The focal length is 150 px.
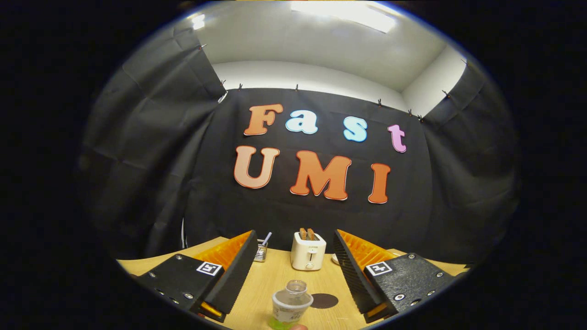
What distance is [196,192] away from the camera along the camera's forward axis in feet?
2.606

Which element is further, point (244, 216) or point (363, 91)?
point (363, 91)

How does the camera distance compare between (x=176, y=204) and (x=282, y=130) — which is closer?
(x=176, y=204)

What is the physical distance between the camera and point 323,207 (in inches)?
33.44

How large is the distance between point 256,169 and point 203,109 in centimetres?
70.9

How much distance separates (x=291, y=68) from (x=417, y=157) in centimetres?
250.3

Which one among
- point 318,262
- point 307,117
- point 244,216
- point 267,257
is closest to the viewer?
point 318,262

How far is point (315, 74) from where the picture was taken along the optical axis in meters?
2.048

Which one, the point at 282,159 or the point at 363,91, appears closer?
the point at 282,159

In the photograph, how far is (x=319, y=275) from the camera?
465 millimetres

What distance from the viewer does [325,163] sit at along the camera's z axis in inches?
36.46

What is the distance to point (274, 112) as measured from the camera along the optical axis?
3.498 ft

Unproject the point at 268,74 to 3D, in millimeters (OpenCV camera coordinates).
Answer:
(-490, -1827, 1939)

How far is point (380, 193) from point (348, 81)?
2.371 metres

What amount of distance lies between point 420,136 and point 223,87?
198.5 cm

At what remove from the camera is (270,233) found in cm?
77.8

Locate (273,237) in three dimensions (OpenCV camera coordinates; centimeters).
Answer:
(-14.5, 44.7, 79.3)

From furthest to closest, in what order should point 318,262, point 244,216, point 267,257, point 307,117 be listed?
1. point 307,117
2. point 244,216
3. point 267,257
4. point 318,262

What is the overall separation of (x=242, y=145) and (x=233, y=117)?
316 mm

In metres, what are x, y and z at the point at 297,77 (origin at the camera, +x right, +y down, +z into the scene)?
(-0.001, -1.730, 1.970)

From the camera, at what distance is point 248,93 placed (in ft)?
3.700

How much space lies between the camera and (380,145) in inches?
39.81

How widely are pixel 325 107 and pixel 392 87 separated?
2632mm
